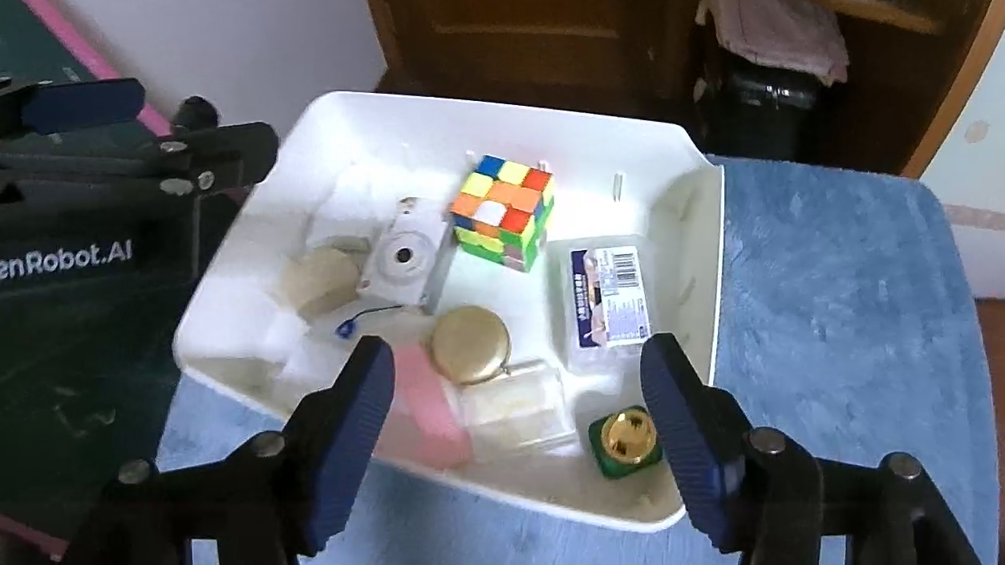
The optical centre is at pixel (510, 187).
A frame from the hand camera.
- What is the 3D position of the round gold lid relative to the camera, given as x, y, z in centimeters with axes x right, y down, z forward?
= (-3.2, 8.2, 31.7)
